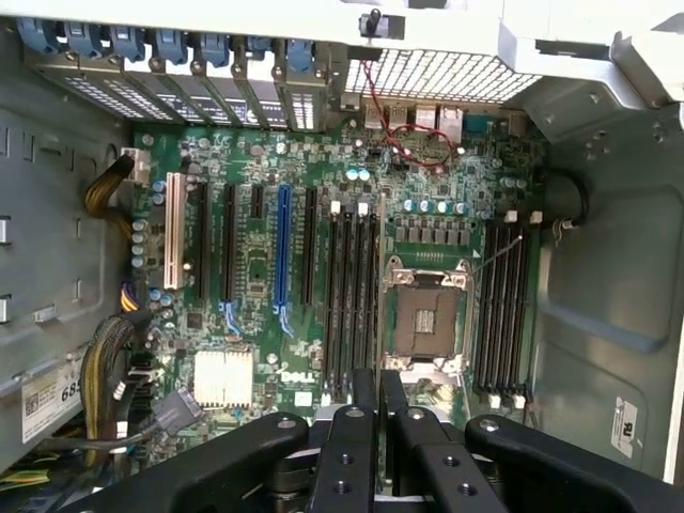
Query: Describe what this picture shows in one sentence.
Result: A black gripper reaches into an open computer case holding a green motherboard with an uncovered CPU socket, slots and bundled cables.
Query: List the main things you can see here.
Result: Motherboard, computer case, cables, slots, CPU socket, heatsink, black gripper
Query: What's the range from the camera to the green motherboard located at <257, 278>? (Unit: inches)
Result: 13.0 inches
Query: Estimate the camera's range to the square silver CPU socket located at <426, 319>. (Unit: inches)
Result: 13.4 inches
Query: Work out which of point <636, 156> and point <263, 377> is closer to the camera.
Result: point <636, 156>
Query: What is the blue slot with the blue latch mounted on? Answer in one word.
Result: Motherboard
